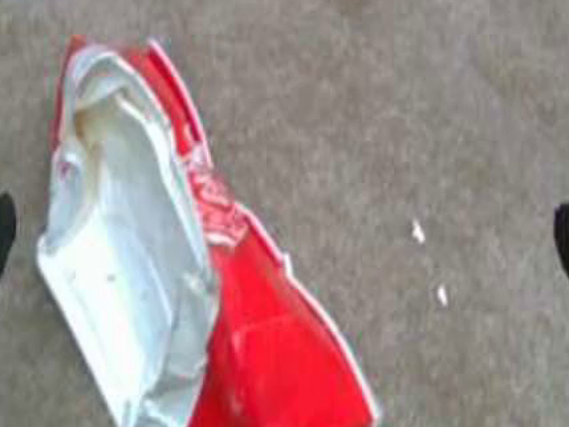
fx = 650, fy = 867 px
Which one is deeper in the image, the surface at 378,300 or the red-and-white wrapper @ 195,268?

The surface at 378,300, it's more distant.

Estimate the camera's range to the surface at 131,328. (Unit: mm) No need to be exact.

The surface at 131,328 sits about 228 mm away.

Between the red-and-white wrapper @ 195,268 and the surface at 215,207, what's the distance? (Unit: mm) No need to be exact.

42 mm or so.

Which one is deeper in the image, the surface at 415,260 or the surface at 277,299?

The surface at 415,260 is further.

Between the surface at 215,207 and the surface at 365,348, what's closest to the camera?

The surface at 215,207 is nearer.

